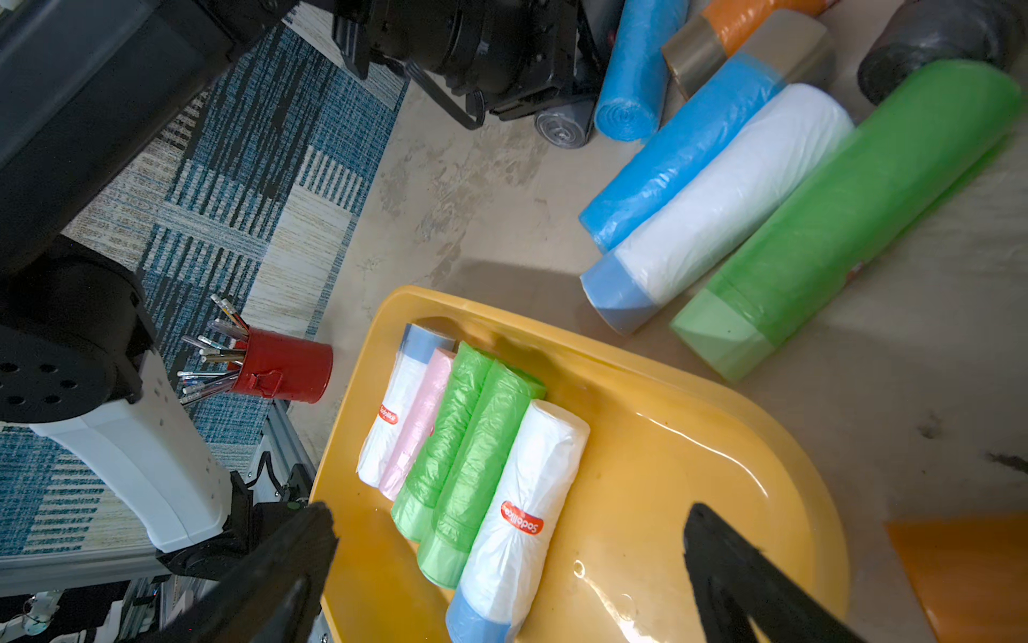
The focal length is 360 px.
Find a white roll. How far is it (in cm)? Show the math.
Location: (501, 574)
Endpoints: (486, 516), (550, 539)
Apparent size = sqrt((550 - 486)^2 + (539 - 516)^2) = 68 px
True size: about 4.2 cm
Distance = focal length * true size / apparent size = 360 * 4.2 / 68 = 22.2 cm
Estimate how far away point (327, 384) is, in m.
0.57
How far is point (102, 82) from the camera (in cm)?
16.4
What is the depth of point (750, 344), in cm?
17.2
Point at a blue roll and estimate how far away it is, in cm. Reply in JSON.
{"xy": [701, 130], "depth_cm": 21.3}
